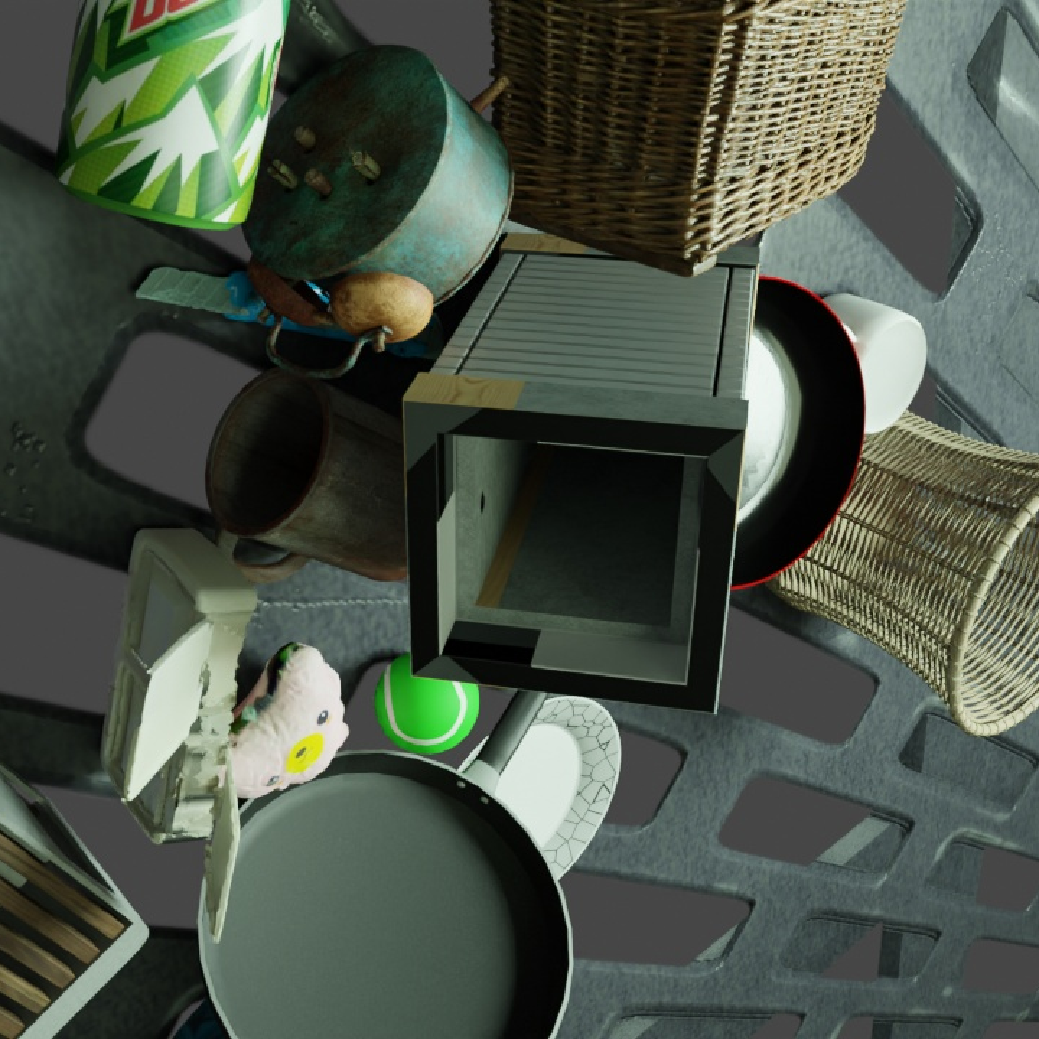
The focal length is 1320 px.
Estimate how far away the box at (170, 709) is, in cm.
63.8
